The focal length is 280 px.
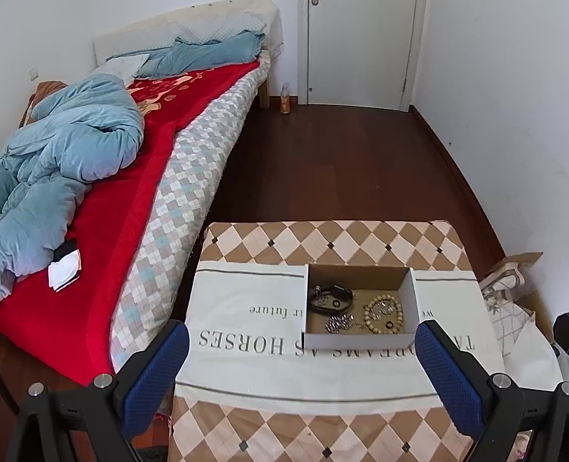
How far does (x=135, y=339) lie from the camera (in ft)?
1.38

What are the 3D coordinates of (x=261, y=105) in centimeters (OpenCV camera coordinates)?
(-20.0, -102.8, 210.4)

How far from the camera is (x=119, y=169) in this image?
2.312ft

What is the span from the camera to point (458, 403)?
0.06 metres

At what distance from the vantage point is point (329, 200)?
132.4 centimetres

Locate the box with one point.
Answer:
(360, 332)

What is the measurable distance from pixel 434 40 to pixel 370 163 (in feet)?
3.66

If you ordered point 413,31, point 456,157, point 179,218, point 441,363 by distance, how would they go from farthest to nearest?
point 413,31, point 456,157, point 179,218, point 441,363

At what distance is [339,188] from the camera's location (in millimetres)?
1380

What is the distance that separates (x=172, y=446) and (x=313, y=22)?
2297mm

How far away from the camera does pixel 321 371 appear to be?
0.39 m

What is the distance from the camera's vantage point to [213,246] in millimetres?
568

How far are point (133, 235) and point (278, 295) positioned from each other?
0.34 meters

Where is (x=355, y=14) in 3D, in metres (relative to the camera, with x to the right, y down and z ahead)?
(0.483, -1.588, 1.522)

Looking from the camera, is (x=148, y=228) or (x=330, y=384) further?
(x=148, y=228)

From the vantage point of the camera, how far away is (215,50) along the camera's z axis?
59.26 inches

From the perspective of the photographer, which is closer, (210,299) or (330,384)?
(330,384)

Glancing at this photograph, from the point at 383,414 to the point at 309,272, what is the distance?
0.26 metres
